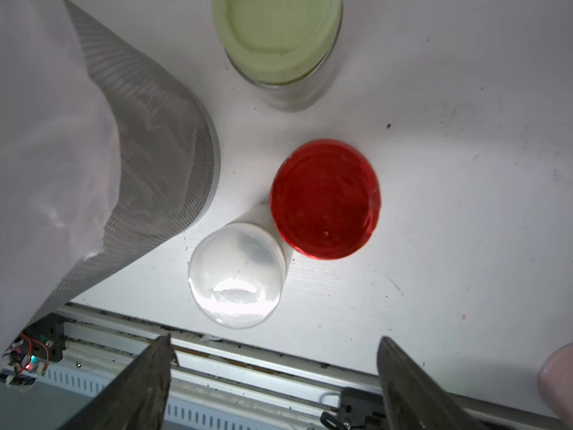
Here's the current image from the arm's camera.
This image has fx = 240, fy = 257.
1. Would the tool's pointing direction hit within 0.4 inches of the translucent white lid seen at <238, 269>?
(a) Yes
(b) No
b
